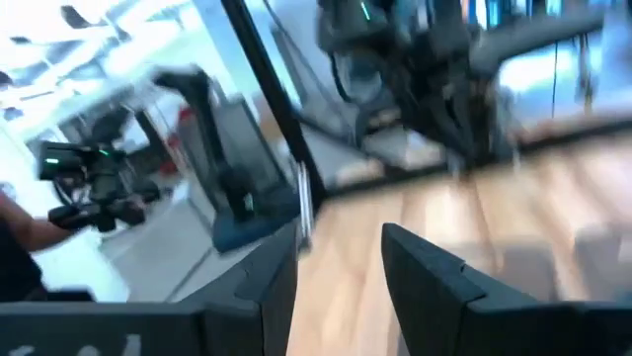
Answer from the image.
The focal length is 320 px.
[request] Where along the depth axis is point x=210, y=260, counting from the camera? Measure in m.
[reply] 2.657 metres
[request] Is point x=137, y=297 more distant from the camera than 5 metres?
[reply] No
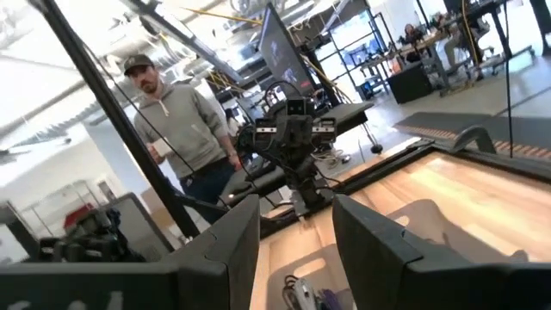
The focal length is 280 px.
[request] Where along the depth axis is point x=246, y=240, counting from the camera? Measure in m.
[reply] 0.077 metres
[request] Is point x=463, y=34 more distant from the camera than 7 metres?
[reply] No
